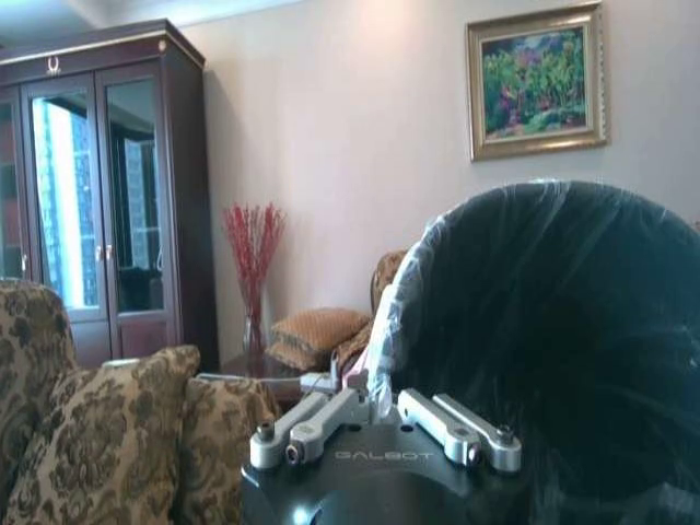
pixel x=575, y=398 distance to camera (mm): 229
nearer the camera, pixel x=549, y=217 or pixel x=334, y=92: pixel x=549, y=217
greater camera distance (pixel x=378, y=365, pixel x=306, y=221): pixel x=306, y=221
